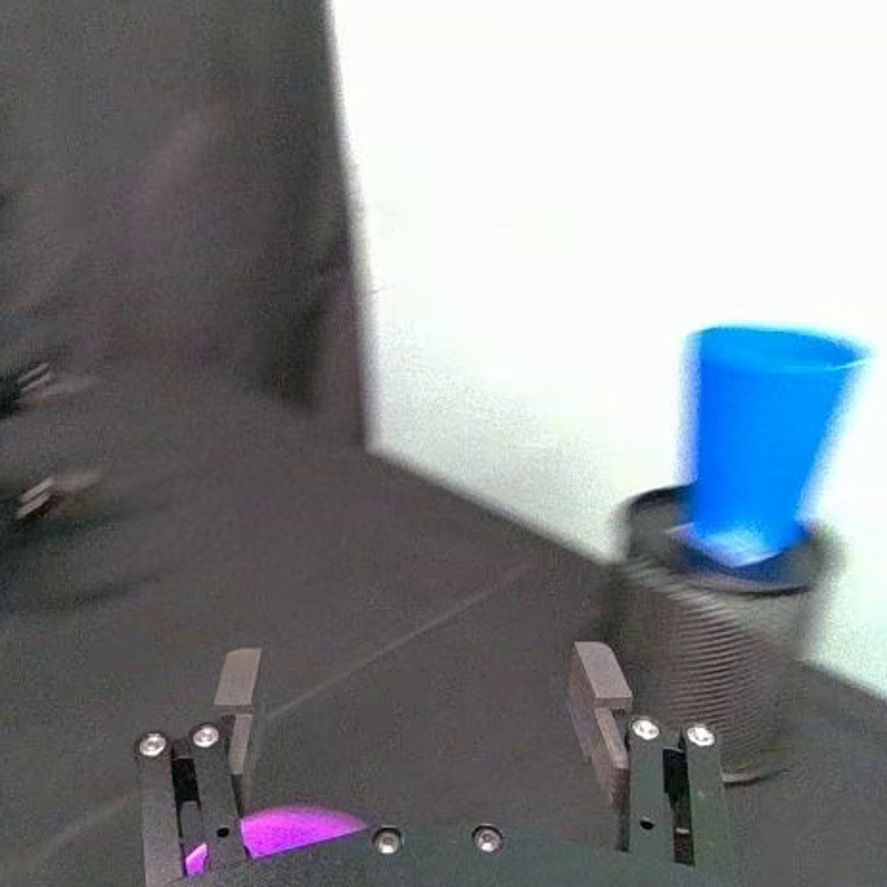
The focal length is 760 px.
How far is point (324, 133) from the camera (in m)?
0.93
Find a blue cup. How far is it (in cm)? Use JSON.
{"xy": [771, 384], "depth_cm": 27.0}
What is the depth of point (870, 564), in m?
0.59
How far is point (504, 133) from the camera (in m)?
0.78
